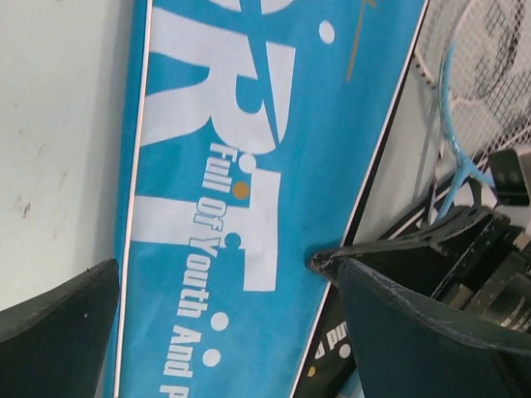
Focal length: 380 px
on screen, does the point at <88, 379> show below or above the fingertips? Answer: below
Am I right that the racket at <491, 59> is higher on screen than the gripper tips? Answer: yes
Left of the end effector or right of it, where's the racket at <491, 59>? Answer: right
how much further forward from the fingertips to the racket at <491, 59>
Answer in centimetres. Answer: 30.3
